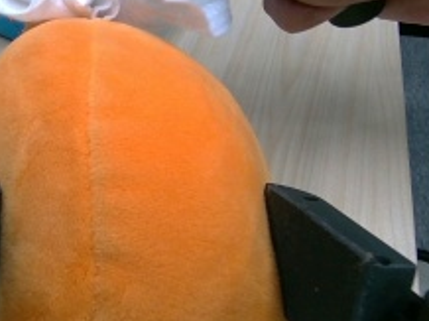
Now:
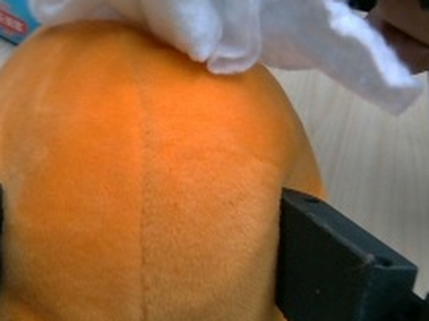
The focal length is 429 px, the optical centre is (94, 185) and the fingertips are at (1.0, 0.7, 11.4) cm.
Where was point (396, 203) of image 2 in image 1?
[367, 154]
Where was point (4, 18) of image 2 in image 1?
out of view
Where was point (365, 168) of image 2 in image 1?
[337, 122]
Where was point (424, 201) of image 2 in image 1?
[393, 152]
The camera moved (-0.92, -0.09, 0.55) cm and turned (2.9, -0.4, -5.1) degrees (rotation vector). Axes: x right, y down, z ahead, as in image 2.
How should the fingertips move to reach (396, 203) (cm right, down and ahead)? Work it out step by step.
Same point in image 1: (367, 154)
Lens distortion: small
With the camera's turn undone = (367, 154) rotated by (-2.9, 0.4, 5.1) degrees = (372, 200)
Disparity in x = 372 − 396 = -24 px
Pixels from centre = 372 − 94 = 278 px
Depth = (focal length × move right − pixels from centre × move ahead) / disparity = (429 × (-0.92) − 278 × 0.55) / (-24) = (-394.68 − 152.9) / (-24) = -547.58 / (-24) = 22.8 cm
Right of the camera ≈ 16.2 cm
Down from the camera ≈ 1.0 cm
From the fingertips = (right, down, depth) − fingertips = (16.2, 1.0, 22.8) − (1.0, 0.7, 11.4) = (15.2, 0.3, 11.4) cm
Would closing now pinch that exact spot? no
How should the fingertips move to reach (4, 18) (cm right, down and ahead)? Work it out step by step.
Same point in image 1: out of view, so can't triangulate
Estimated depth ≈ 31.7 cm
Right of the camera = (x − centre x) × depth / focal length = (4 − 94) × 31.7 / 429 = -6.7 cm
Down from the camera = (y − centre y) × depth / focal length = (18 − 185) × 31.7 / 429 = -12.3 cm
From the fingertips = (right, down, depth) − fingertips = (-6.7, -12.3, 31.7) − (1.0, 0.7, 11.4) = (-7.7, -13.0, 20.3) cm
Would closing now pinch that exact spot? no
